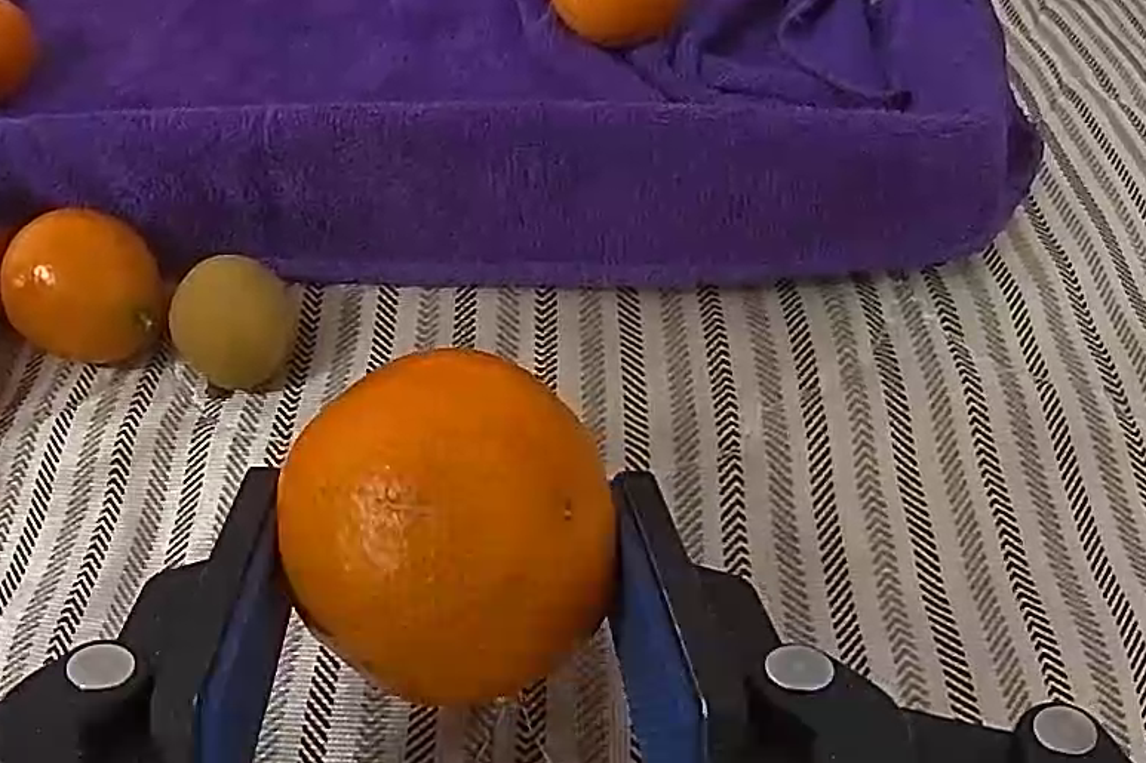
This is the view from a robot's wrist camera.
(1) Estimate the yellow fruit at (229, 313)'s real width, not how big it looks in the image. Measure in millimetres.
Solution: roughly 24 mm
(2) Compare the yellow fruit at (229, 313) with the purple towel: which one is closer to the camera?
Solution: the yellow fruit
(3) If I drew a straight line from the purple towel at (312, 58) to the yellow fruit at (229, 313), how long would it be (millimetres)?
Solution: roughly 103 mm
